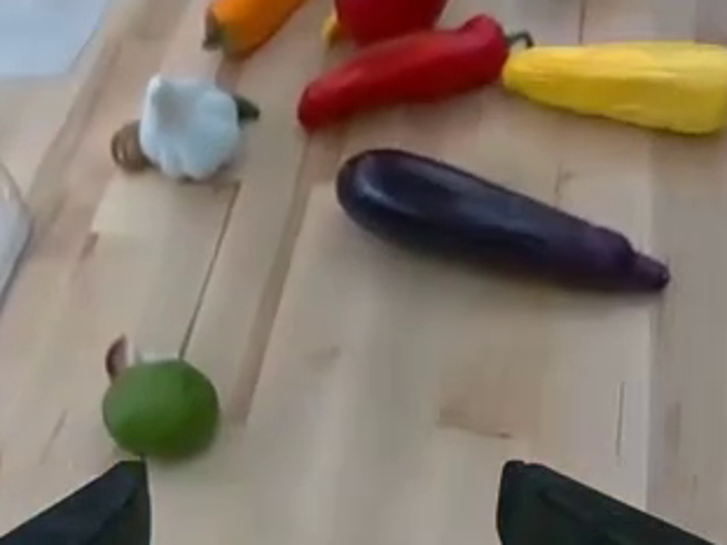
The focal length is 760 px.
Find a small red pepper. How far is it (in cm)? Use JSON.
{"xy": [431, 64], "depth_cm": 42.4}
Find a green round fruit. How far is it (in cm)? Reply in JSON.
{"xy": [162, 408], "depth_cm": 33.9}
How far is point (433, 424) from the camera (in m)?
0.344
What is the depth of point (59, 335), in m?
0.422
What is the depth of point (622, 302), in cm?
35.2
